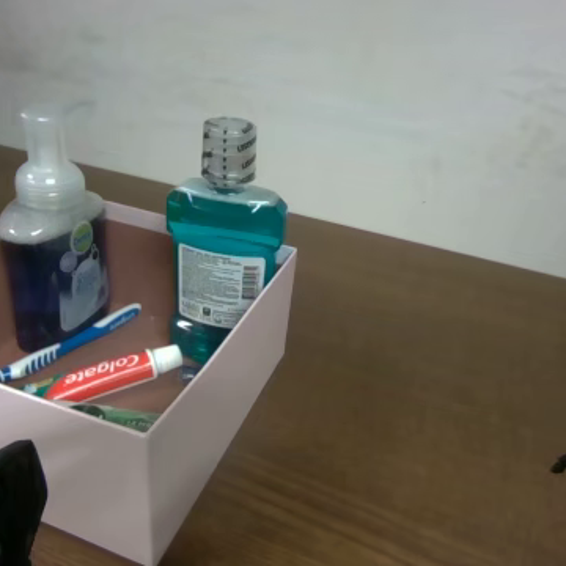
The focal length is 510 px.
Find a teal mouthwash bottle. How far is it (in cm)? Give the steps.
Position in the image: (224, 213)
Edge pixels: (173, 240), (282, 240)
Size in the image = 282 - 173 = 109 px
Real size: about 7.1 cm
Depth = focal length * real size / size in the image = 510 * 7.1 / 109 = 33.2 cm
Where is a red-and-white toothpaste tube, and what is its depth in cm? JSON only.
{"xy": [129, 370], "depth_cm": 34.2}
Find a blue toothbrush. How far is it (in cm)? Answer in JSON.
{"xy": [43, 359], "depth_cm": 35.4}
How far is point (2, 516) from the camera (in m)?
0.076
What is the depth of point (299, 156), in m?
0.620
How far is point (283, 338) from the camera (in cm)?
38.3
